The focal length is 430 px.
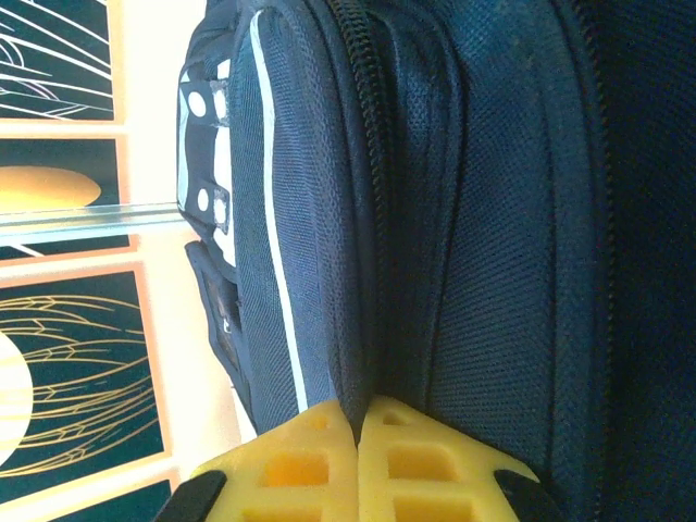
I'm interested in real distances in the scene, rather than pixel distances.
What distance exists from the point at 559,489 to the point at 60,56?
0.502 m

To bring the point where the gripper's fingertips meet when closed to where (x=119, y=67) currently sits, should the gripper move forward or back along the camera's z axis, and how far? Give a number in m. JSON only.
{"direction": "forward", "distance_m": 0.332}

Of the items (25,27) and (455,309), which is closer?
(455,309)

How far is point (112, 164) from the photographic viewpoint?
0.599 metres

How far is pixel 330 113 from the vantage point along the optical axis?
0.224ft

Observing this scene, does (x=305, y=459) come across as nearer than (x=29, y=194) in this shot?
Yes

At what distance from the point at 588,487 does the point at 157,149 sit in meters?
0.630

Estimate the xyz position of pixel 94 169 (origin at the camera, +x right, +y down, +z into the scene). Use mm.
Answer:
(-356, -135, 597)

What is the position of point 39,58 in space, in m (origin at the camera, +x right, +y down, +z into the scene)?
(-0.284, -0.192, 0.393)

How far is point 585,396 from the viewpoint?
62 millimetres

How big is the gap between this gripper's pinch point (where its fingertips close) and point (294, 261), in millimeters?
38

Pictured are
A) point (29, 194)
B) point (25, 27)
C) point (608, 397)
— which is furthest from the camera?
point (29, 194)

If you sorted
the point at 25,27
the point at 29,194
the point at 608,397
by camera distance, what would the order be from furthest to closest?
the point at 29,194 > the point at 25,27 > the point at 608,397

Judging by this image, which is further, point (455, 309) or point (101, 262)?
point (101, 262)

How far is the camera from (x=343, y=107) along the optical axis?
0.223 feet

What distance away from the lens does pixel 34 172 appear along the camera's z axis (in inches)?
22.33

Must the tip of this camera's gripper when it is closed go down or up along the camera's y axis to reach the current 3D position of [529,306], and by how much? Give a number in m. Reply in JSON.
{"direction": "up", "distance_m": 0.028}

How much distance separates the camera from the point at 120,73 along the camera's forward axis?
1.416 feet

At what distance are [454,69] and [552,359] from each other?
0.154 feet

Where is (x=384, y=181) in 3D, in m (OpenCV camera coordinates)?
(0.006, -0.014, 0.072)

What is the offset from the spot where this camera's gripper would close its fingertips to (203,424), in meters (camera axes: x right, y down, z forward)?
(-0.243, 0.232, 0.622)

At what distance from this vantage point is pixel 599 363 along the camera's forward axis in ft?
0.199

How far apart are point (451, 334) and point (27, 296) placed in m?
0.789

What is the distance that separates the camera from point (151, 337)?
28.54 inches

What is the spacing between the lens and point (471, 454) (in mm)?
67

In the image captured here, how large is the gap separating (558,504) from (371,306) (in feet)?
0.142

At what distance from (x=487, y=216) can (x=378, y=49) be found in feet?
0.107
